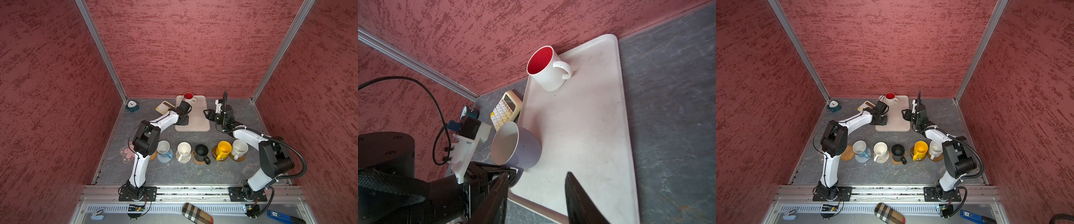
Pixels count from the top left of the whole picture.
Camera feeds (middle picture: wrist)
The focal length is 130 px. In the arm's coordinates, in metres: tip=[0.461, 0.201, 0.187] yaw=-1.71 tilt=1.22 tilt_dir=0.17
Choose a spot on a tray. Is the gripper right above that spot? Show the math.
Tray: at (590, 136)
Spot straight below the gripper: (600, 194)
Gap right in the picture: about 0.010 m, after correcting for the viewing angle (in raw pixels, the point is left of the landing spot)
Gap up in the picture: about 0.089 m
Picture right, in the arm's axes = (cos(yaw), sin(yaw)) = (cos(-1.71), sin(-1.71)) = (-0.139, -0.990)
Picture up, in the arm's axes = (-sin(yaw), cos(yaw)) = (0.990, -0.139)
Move = gap right * picture right + gap up * picture up = 0.010 * (-0.139, -0.990) + 0.089 * (0.990, -0.139) = (0.087, -0.022) m
New position = tip + move = (0.461, 0.201) + (0.087, -0.022) = (0.548, 0.179) m
Distance to move = sqrt(0.087^2 + (-0.022)^2) = 0.090 m
Lined up (within 0.02 m)? 0.090 >= 0.02, so no
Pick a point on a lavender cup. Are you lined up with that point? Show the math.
Lavender cup: at (519, 147)
Spot straight below the gripper: (600, 194)
Gap right in the picture: about -0.107 m
Gap up in the picture: about 0.074 m
Picture right, in the arm's axes = (cos(yaw), sin(yaw)) = (cos(-1.71), sin(-1.71)) = (-0.139, -0.990)
Picture up, in the arm's axes = (-sin(yaw), cos(yaw)) = (0.990, -0.139)
Move = gap right * picture right + gap up * picture up = -0.107 * (-0.139, -0.990) + 0.074 * (0.990, -0.139) = (0.088, 0.096) m
New position = tip + move = (0.461, 0.201) + (0.088, 0.096) = (0.549, 0.297) m
Distance to move = sqrt(0.088^2 + 0.096^2) = 0.130 m
Lined up (within 0.02 m)? 0.130 >= 0.02, so no
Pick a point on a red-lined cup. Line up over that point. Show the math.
Red-lined cup: at (548, 68)
Spot straight below the gripper: (600, 194)
Gap right in the picture: about -0.021 m
Gap up in the picture: about 0.228 m
Picture right, in the arm's axes = (cos(yaw), sin(yaw)) = (cos(-1.71), sin(-1.71)) = (-0.139, -0.990)
Picture up, in the arm's axes = (-sin(yaw), cos(yaw)) = (0.990, -0.139)
Move = gap right * picture right + gap up * picture up = -0.021 * (-0.139, -0.990) + 0.228 * (0.990, -0.139) = (0.229, -0.011) m
New position = tip + move = (0.461, 0.201) + (0.229, -0.011) = (0.690, 0.190) m
Distance to move = sqrt(0.229^2 + (-0.011)^2) = 0.229 m
Lined up before the move (within 0.02 m)? 0.229 >= 0.02, so no
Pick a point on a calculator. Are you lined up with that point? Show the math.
Calculator: at (506, 110)
Spot straight below the gripper: (600, 194)
Gap right in the picture: about -0.228 m
Gap up in the picture: about 0.239 m
Picture right, in the arm's axes = (cos(yaw), sin(yaw)) = (cos(-1.71), sin(-1.71)) = (-0.139, -0.990)
Picture up, in the arm's axes = (-sin(yaw), cos(yaw)) = (0.990, -0.139)
Move = gap right * picture right + gap up * picture up = -0.228 * (-0.139, -0.990) + 0.239 * (0.990, -0.139) = (0.268, 0.192) m
New position = tip + move = (0.461, 0.201) + (0.268, 0.192) = (0.729, 0.393) m
Distance to move = sqrt(0.268^2 + 0.192^2) = 0.330 m
Lined up (within 0.02 m)? 0.330 >= 0.02, so no
